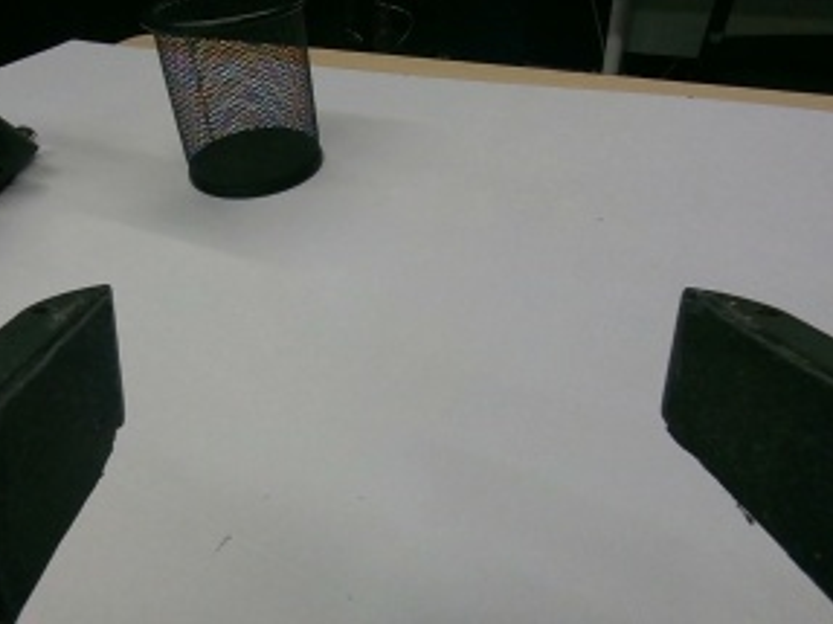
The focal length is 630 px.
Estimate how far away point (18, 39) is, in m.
1.401
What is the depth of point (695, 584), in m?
0.167
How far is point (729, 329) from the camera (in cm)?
8.3
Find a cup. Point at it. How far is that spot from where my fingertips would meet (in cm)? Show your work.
Where the fingertips would meet: at (385, 311), depth ~ 11.2 cm
Cup: at (227, 27), depth ~ 30.1 cm
Ahead = object depth - fingertip depth = 30.1 - 11.2 = 18.9 cm
Right of the fingertips ~ -6.0 cm
Down from the fingertips ~ -12.5 cm
Total distance = sqrt(ahead**2 + right**2 + down**2) = sqrt(18.9**2 + (-6.0)**2 + (-12.5)**2) = 23.4 cm
